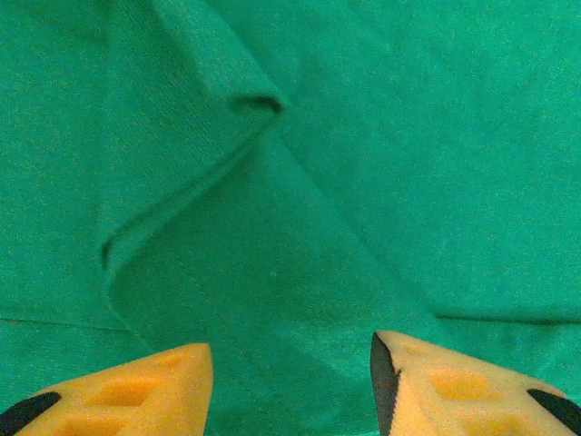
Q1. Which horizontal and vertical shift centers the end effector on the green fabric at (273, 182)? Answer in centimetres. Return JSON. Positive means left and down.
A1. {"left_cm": 0.5, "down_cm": -3.6}

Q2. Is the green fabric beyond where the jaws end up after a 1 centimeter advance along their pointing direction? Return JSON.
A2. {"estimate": true}

